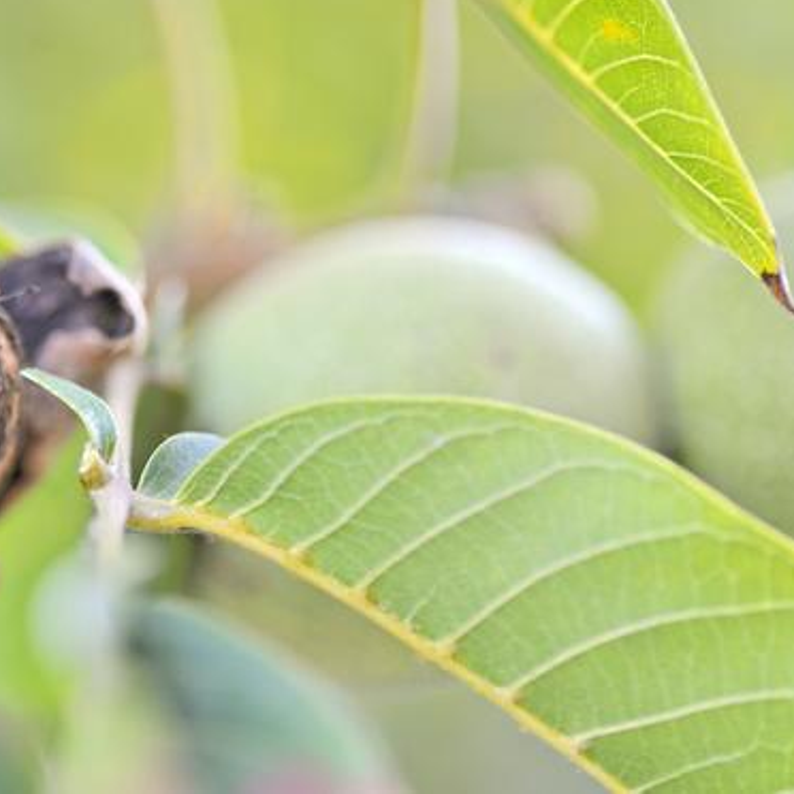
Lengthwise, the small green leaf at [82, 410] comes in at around 11 millimetres.
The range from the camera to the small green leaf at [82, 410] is 233 millimetres.
